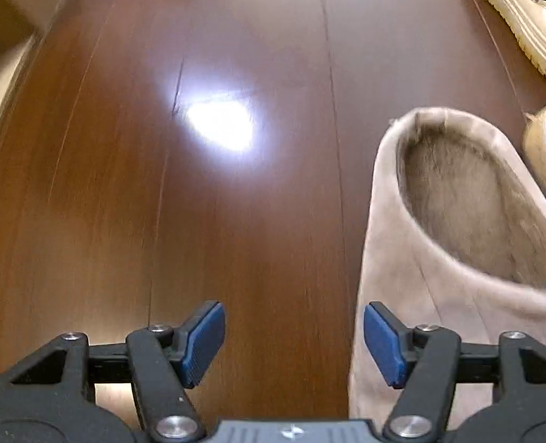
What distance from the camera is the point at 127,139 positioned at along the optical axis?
36.1 cm

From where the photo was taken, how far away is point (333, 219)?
264mm

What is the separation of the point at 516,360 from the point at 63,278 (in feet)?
1.16

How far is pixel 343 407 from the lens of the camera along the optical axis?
222 mm

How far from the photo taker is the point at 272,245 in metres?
0.27

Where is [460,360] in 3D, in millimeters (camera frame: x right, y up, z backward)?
(47, -35, -89)

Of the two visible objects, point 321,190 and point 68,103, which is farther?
point 68,103

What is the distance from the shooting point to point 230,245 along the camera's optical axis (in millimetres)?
285

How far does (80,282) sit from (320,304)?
21.2 centimetres

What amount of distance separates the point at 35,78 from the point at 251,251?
0.45 m

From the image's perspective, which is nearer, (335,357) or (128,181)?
(335,357)

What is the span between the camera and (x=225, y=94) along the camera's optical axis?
33.5 cm

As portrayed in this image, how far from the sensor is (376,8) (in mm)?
322

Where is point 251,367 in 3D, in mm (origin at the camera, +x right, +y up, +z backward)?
(-15, -95, -249)

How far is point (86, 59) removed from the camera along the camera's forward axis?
1.455 feet

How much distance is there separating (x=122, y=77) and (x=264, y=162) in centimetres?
22.3

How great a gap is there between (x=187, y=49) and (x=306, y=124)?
0.578 feet

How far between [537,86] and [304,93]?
0.623ft

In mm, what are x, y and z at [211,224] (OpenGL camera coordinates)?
(-46, -2, -297)

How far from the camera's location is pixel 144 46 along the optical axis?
409 millimetres

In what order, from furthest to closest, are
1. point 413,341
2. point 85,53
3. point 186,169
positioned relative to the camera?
point 85,53, point 186,169, point 413,341

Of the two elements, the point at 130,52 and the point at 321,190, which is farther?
the point at 130,52

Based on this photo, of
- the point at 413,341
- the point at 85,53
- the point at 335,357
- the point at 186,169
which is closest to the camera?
the point at 413,341
